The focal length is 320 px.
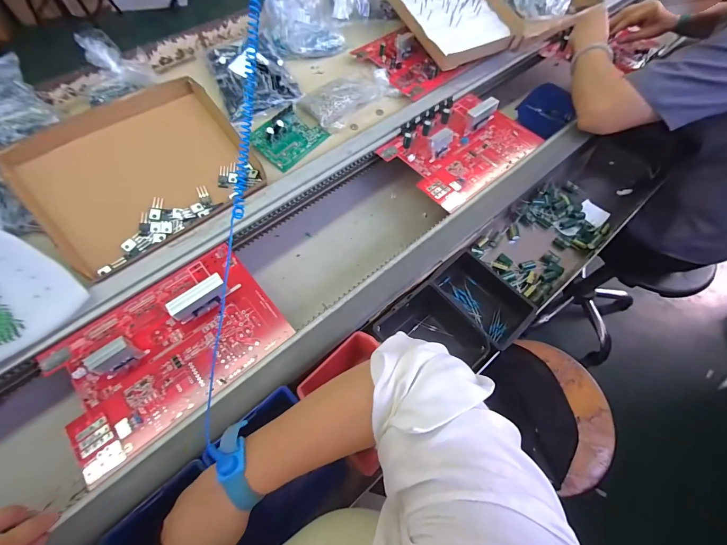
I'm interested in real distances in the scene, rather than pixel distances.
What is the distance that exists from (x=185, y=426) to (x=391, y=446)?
11.01 inches

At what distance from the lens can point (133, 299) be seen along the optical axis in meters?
0.490

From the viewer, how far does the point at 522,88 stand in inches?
36.90

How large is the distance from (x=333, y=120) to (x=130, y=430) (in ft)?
1.997

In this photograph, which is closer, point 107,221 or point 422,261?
point 422,261

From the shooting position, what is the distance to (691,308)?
1397 mm

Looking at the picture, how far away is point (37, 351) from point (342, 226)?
1.692 ft

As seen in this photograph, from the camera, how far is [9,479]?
1.525 feet

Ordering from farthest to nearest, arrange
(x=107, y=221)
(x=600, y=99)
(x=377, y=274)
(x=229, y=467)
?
(x=107, y=221) → (x=600, y=99) → (x=377, y=274) → (x=229, y=467)

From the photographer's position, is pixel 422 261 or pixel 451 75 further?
pixel 451 75

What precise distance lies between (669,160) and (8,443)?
1.306 m

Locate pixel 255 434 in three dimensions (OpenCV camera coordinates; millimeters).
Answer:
(-105, 158, 315)

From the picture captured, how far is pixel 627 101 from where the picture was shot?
0.579m

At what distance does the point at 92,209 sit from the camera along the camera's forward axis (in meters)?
0.639

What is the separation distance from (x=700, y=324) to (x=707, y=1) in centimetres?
131.5

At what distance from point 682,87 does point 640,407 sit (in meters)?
1.418

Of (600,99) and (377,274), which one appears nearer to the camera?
(377,274)

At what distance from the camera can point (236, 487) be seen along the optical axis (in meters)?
0.281

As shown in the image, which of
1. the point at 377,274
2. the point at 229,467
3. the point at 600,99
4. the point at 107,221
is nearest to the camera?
the point at 229,467

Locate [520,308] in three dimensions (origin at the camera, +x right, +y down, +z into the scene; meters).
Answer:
(0.257, 0.060, 0.532)

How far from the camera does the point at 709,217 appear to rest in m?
0.690

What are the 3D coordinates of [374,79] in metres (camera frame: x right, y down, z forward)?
(0.024, -0.423, 0.708)

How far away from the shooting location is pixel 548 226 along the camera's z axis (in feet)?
2.040
